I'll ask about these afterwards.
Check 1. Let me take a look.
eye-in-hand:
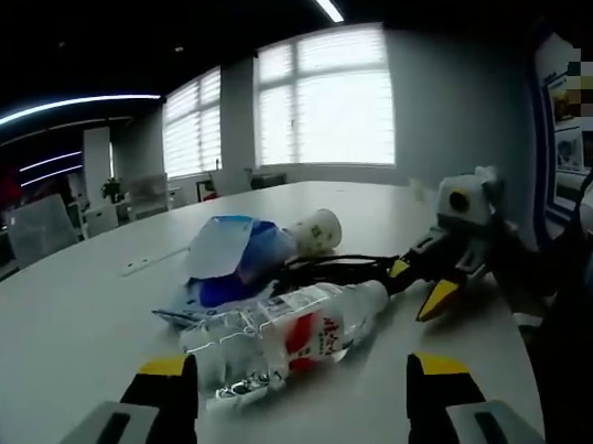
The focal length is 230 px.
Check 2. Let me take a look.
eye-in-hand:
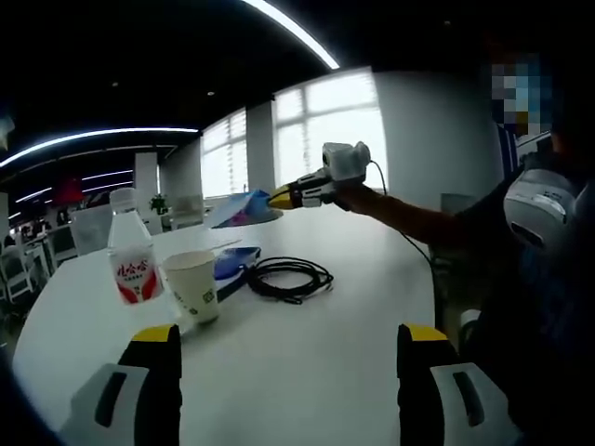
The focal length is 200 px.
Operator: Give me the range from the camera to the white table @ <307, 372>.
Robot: 14.8 cm.
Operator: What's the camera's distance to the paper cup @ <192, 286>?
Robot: 19.7 cm.
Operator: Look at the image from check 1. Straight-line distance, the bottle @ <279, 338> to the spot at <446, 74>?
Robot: 271.3 cm.
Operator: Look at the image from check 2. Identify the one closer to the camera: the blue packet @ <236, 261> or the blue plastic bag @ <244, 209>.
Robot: The blue plastic bag.
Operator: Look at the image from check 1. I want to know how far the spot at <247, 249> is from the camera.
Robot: 25.8 cm.
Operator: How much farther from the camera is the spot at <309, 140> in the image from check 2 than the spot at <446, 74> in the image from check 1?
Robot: 104.0 cm.
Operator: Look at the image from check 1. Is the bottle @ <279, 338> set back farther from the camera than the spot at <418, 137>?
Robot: No.
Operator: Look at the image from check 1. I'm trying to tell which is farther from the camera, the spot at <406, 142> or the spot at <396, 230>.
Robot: The spot at <406, 142>.
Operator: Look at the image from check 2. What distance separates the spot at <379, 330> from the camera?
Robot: 19.4 cm.
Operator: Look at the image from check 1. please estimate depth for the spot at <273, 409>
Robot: 11.9 cm.
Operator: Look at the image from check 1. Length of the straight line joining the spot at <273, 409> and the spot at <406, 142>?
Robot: 246.6 cm.
